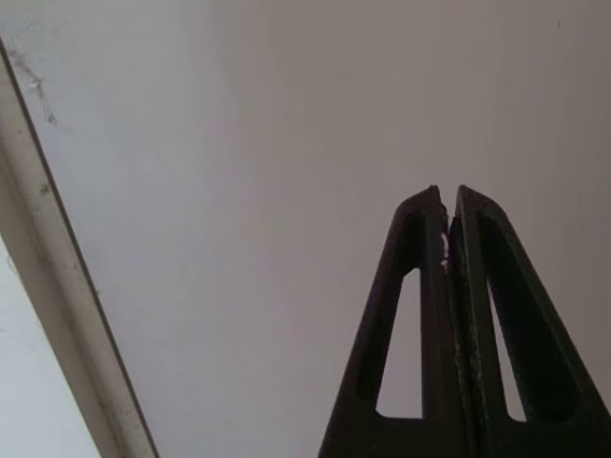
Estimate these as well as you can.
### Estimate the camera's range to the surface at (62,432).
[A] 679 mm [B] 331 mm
A

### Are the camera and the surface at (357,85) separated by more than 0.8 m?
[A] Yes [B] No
B

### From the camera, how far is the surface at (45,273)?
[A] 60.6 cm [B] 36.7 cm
A

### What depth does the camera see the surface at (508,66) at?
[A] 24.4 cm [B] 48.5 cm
B

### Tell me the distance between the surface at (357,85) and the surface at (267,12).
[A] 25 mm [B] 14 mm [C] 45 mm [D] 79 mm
D

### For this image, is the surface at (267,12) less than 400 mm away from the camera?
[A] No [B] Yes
A

